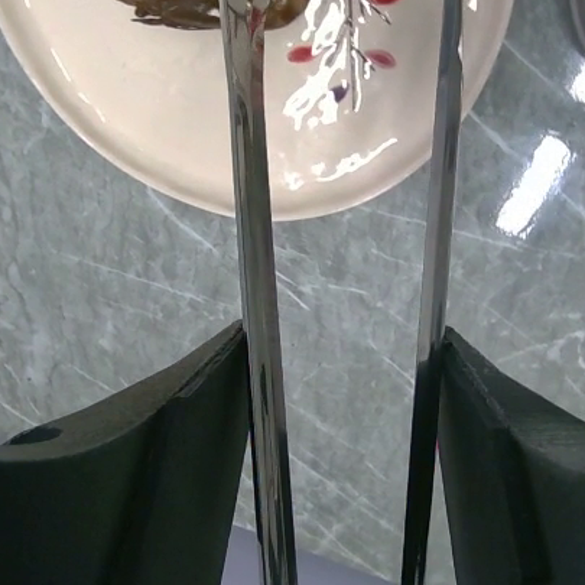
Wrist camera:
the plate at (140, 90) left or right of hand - left
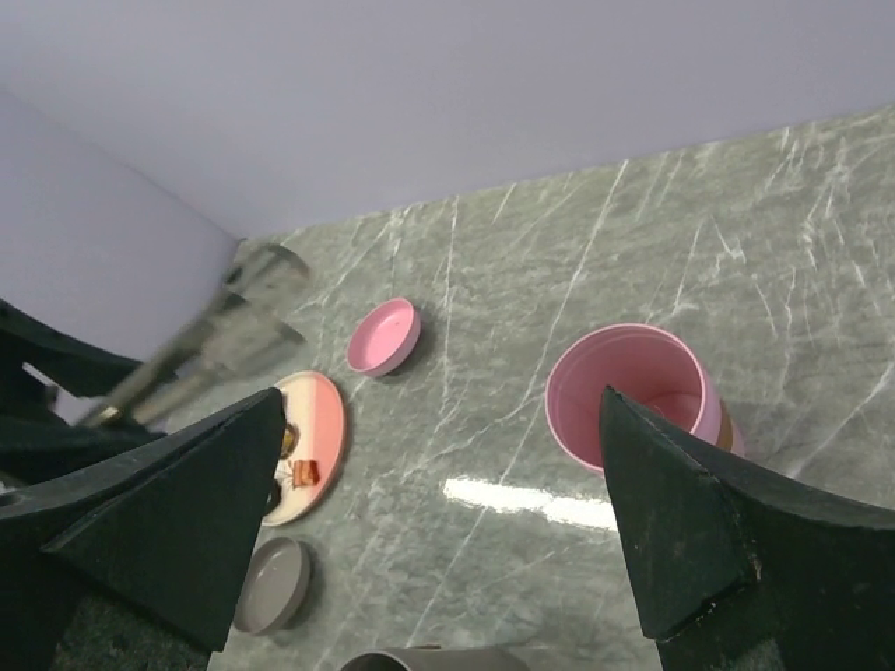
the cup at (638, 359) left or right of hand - right
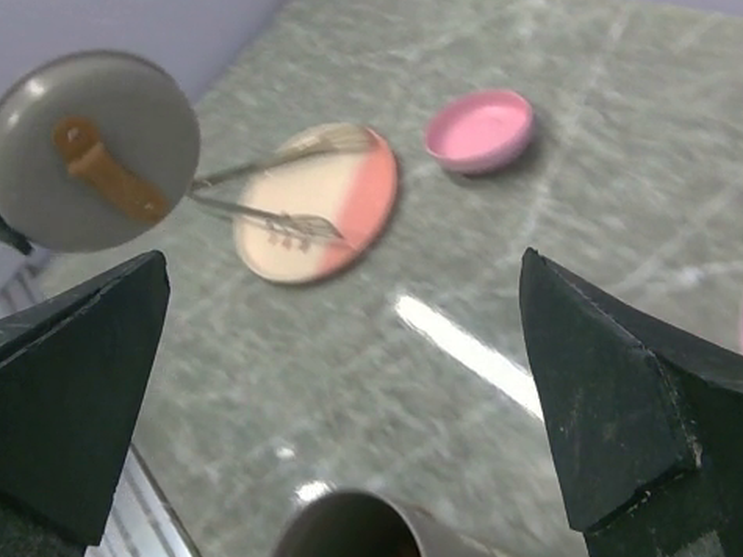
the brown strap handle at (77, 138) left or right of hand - left
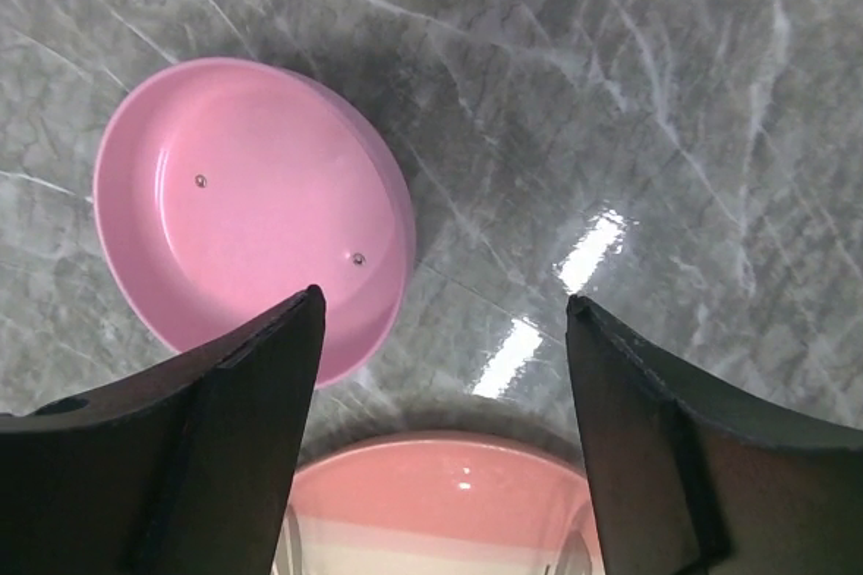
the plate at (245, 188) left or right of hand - left
